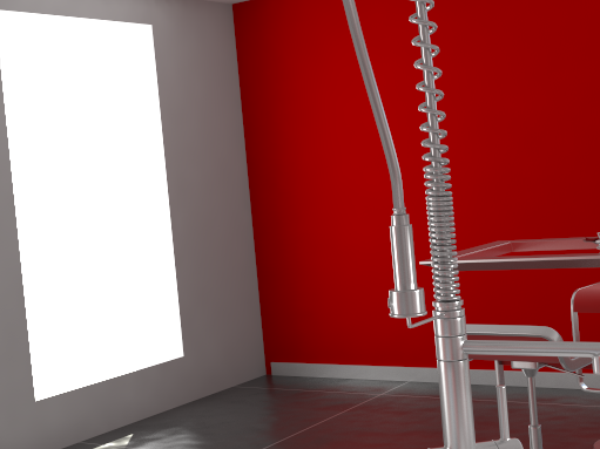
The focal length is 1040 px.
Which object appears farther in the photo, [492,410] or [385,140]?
[492,410]

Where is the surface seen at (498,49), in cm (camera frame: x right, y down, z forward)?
(115, -102, 628)

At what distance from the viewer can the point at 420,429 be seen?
550 centimetres

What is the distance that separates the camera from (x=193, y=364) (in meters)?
6.64

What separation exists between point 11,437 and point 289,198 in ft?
8.69

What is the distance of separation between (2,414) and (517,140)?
10.9 ft

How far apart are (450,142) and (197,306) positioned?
1.89 metres

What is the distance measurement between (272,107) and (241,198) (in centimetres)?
66

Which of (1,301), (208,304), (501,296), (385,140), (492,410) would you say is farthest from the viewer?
(208,304)

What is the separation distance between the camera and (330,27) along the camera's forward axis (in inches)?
269

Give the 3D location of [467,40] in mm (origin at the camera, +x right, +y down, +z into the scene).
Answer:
(988, -1096, 6366)

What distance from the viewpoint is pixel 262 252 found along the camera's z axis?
7266 mm

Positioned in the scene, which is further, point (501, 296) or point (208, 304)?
point (208, 304)

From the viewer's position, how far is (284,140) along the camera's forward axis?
23.3ft

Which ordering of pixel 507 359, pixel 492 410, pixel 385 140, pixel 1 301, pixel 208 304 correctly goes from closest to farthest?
pixel 385 140 → pixel 507 359 → pixel 1 301 → pixel 492 410 → pixel 208 304

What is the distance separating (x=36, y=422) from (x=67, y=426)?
23 cm

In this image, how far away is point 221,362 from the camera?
690cm

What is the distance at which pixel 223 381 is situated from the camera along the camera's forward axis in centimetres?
691

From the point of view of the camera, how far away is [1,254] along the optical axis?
17.4ft

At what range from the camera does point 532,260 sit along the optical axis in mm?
3855

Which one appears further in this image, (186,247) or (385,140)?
(186,247)

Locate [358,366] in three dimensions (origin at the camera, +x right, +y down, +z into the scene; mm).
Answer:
(380, 935, 6923)

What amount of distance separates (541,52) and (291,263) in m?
2.14
